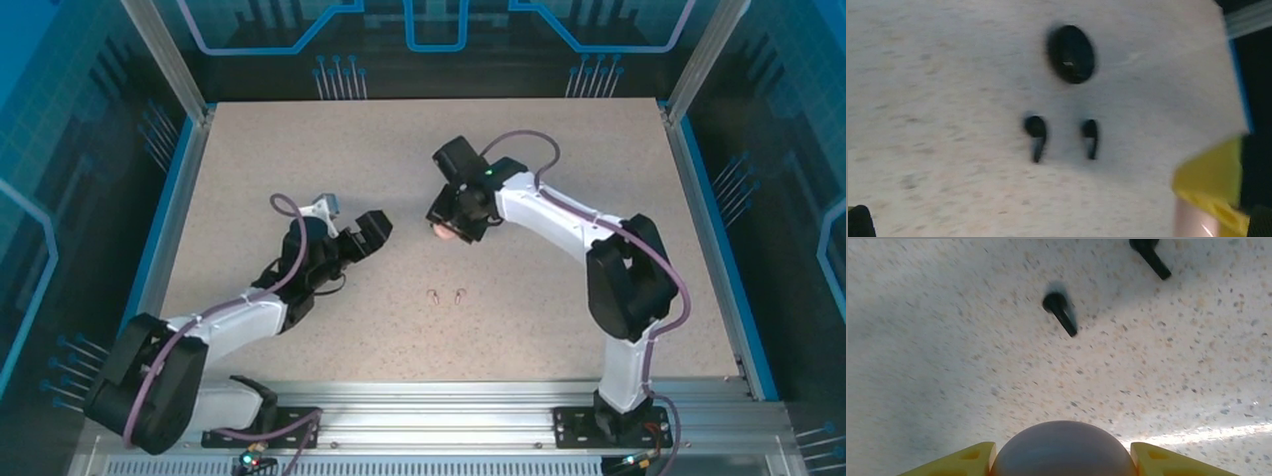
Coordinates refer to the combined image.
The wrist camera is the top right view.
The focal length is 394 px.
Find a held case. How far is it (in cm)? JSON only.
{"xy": [1194, 232], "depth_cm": 18.5}
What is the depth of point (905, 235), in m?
0.187
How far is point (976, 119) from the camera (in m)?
0.241
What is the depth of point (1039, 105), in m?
0.289
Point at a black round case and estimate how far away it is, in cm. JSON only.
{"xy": [1071, 53], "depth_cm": 30.7}
